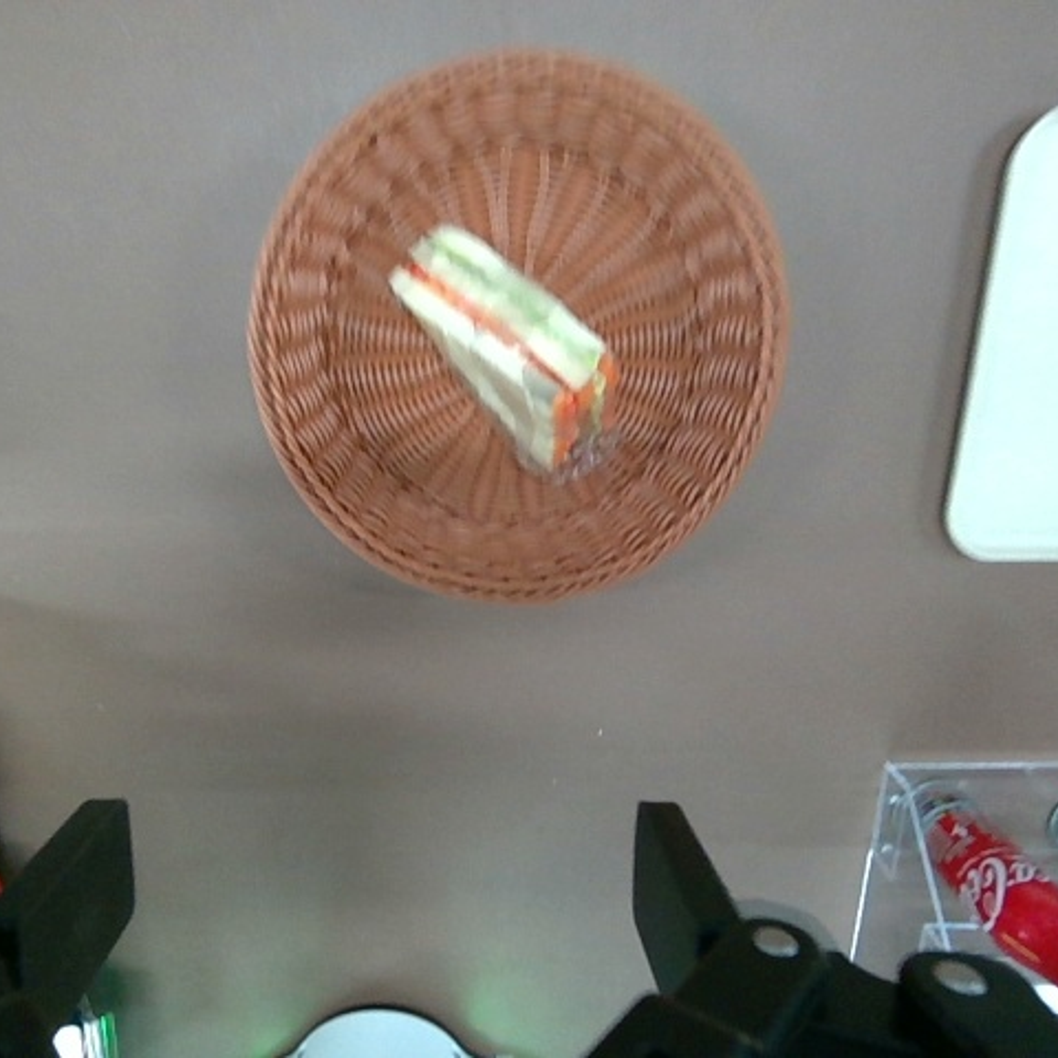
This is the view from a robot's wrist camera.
The depth of the sandwich at (x=508, y=375) is 413 mm.
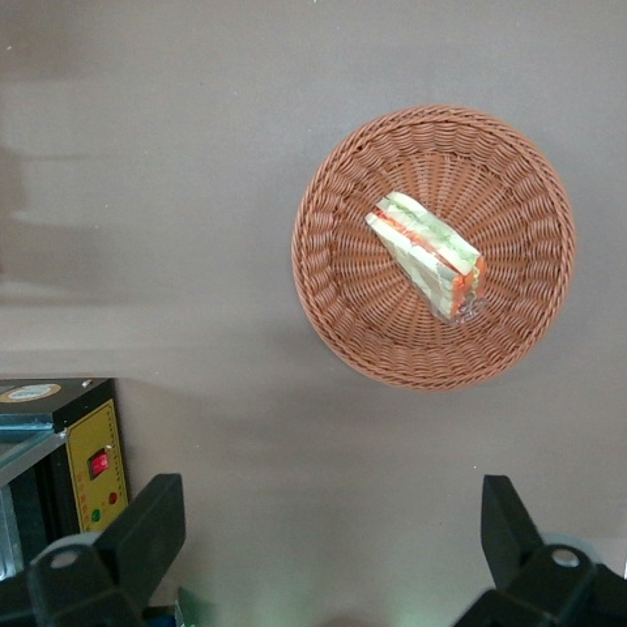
The depth of the basket at (x=345, y=314) is 573 mm.
